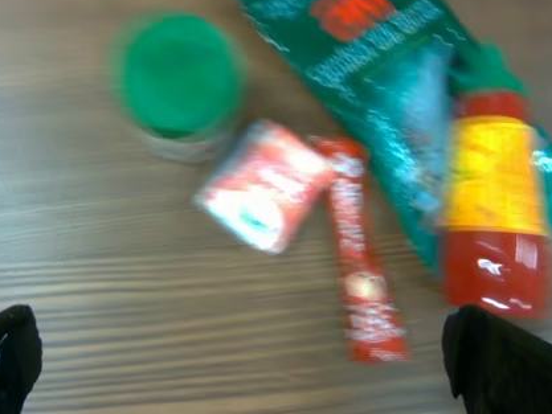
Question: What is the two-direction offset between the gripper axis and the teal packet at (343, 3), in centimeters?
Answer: 6.9 cm to the right / 4.9 cm up

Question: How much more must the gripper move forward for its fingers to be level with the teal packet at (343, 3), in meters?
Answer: Roughly 0.265 m

